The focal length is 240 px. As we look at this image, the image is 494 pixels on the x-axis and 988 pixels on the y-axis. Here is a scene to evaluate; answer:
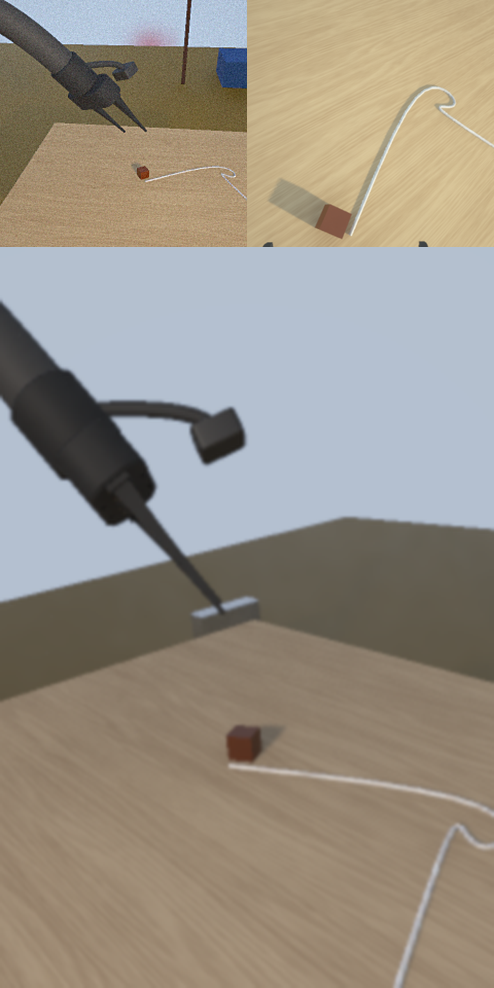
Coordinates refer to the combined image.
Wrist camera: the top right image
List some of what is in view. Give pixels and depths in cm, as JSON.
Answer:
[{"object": "block", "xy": [333, 221], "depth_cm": 21.4}]

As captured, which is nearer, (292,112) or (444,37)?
(292,112)

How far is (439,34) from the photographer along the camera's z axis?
1.245ft

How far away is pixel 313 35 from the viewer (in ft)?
0.960

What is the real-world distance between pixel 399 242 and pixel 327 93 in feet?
0.585

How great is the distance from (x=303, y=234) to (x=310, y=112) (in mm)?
121

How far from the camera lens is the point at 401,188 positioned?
273mm

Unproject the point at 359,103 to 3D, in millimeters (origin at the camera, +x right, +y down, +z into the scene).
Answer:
(-13, -23, 286)

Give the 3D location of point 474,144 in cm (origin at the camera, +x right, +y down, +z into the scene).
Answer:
(14.3, 2.9, 33.5)

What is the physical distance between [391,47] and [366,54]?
1.71 inches

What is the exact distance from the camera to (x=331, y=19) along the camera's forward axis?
1.016 ft

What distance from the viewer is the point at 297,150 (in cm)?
24.3

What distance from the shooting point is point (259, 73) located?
25.2cm

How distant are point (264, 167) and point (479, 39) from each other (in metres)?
0.389

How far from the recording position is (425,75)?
341 mm

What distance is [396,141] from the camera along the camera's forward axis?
0.949 ft
